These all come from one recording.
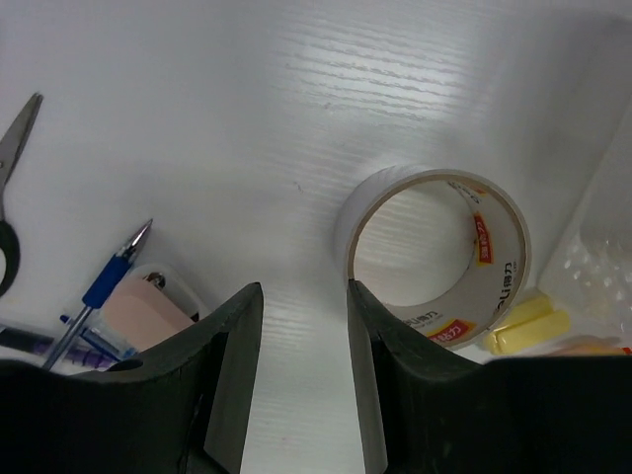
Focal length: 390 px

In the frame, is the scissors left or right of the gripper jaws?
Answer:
left
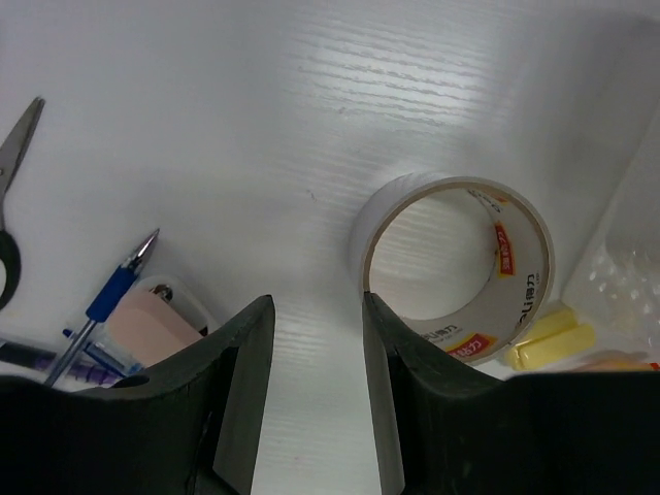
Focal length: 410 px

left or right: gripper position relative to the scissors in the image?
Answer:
right
